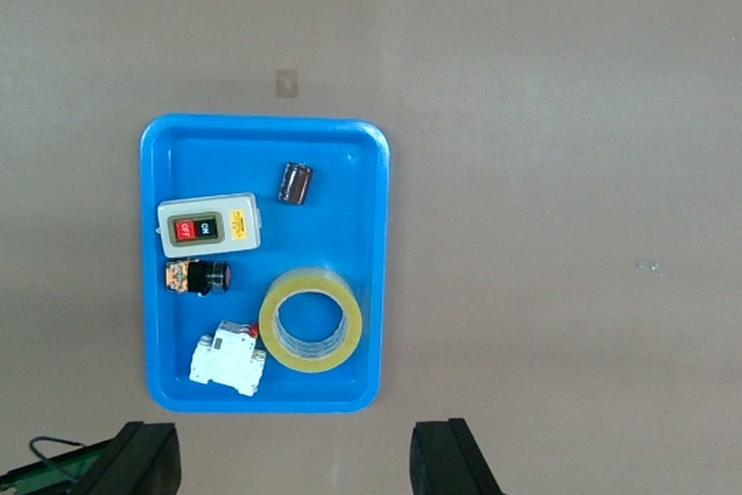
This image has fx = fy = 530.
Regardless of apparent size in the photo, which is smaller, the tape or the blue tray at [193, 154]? The tape.
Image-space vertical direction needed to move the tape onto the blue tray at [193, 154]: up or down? Up.
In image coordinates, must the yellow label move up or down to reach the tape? Down.
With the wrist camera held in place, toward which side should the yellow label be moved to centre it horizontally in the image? Right.
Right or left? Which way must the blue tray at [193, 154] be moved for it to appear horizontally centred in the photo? Right.
